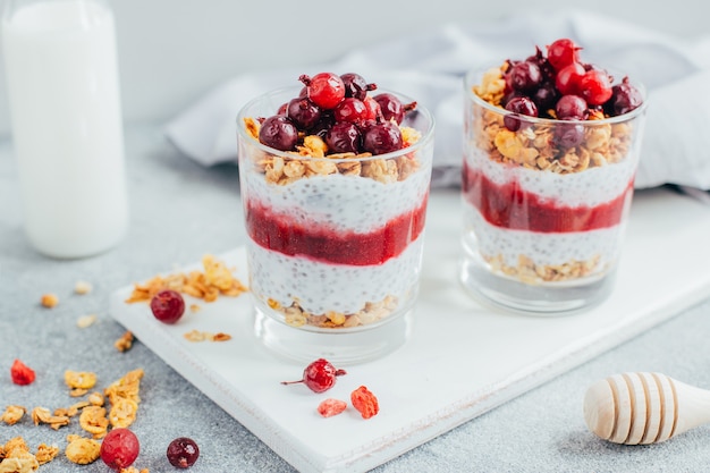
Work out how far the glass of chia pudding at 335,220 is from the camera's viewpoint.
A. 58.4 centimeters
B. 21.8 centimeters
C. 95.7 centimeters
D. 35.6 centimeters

A

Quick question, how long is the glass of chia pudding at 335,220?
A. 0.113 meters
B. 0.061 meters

A

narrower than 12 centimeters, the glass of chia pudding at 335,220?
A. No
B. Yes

B

